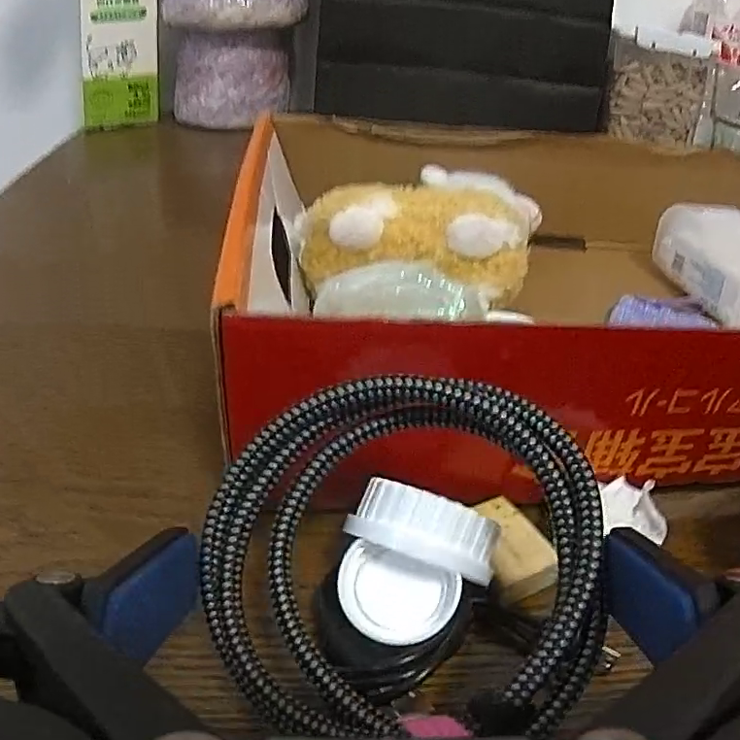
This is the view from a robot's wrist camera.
- If the small tan block seen at (x=521, y=551) tows the black puck seen at (x=344, y=641) behind it, which way is the pair heading in the image, right or left?
= right
- If the box drawn around the black puck seen at (x=344, y=641) is expanded until it covers the small tan block seen at (x=521, y=551) too, which vertical edge of the box stays where it was, the right or left one?
= left
